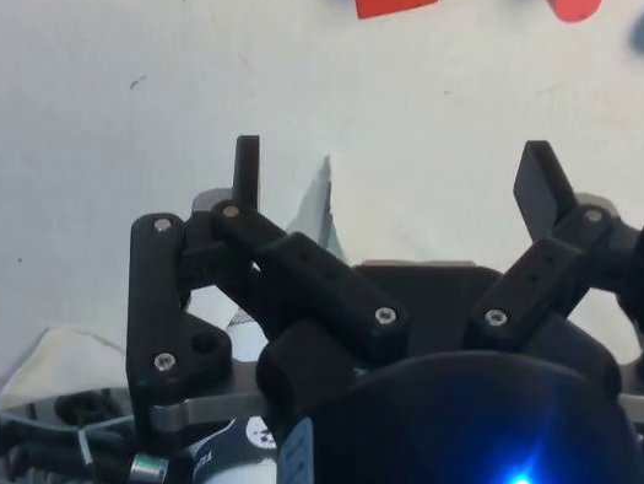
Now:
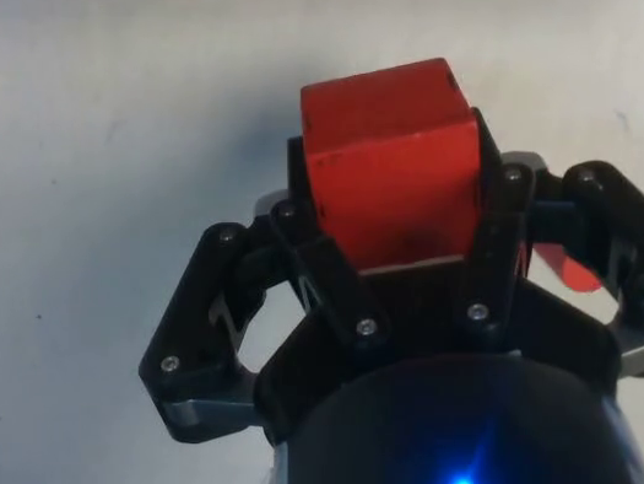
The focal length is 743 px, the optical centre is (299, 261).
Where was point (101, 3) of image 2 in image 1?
out of view
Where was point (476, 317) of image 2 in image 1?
moved
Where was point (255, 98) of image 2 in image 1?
out of view
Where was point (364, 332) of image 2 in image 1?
moved
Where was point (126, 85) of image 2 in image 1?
out of view
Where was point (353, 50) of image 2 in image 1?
out of view
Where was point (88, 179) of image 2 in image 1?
out of view
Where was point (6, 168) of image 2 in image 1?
out of view
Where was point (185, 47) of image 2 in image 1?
out of view
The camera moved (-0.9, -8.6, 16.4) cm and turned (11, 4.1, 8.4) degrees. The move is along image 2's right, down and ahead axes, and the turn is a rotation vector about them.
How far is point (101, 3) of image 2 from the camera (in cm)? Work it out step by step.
Same point in image 1: out of view, so can't triangulate
Depth ~ 27.9 cm
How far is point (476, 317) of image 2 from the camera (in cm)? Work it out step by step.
Same point in image 1: it moved, so can't triangulate
Depth ~ 13.3 cm
